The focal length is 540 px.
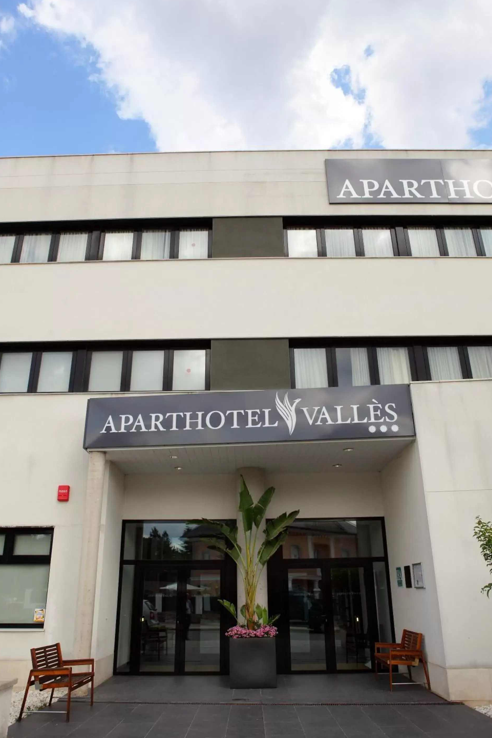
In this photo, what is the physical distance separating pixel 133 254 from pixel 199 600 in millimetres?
8272

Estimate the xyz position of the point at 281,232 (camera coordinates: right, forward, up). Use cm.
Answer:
(89, 1354, 342)

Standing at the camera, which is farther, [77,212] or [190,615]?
[77,212]

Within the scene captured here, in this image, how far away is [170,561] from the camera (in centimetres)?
1160

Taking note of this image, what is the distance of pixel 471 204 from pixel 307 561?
9.82 metres

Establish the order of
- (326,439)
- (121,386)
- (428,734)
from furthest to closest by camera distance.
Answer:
(121,386), (326,439), (428,734)

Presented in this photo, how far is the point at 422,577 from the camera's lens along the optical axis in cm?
964

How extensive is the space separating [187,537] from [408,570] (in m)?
4.61

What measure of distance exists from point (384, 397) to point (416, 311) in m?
3.42

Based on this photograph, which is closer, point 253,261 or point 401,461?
point 401,461

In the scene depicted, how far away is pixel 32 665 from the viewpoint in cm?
857

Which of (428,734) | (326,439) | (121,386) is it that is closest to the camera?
(428,734)

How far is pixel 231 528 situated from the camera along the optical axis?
35.1 ft

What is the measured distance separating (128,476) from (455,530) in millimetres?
6855

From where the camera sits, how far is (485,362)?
495 inches

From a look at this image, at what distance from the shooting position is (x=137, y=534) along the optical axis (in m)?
11.9

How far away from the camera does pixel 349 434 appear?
32.2 ft

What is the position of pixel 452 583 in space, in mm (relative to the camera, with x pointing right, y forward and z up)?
(3434, 8958, -3571)

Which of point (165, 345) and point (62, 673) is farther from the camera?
point (165, 345)

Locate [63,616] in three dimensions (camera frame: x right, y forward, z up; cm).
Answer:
(-348, 1028, -470)

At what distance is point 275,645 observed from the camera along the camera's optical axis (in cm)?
992

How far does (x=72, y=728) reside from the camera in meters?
7.43

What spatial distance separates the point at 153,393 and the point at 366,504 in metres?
5.30
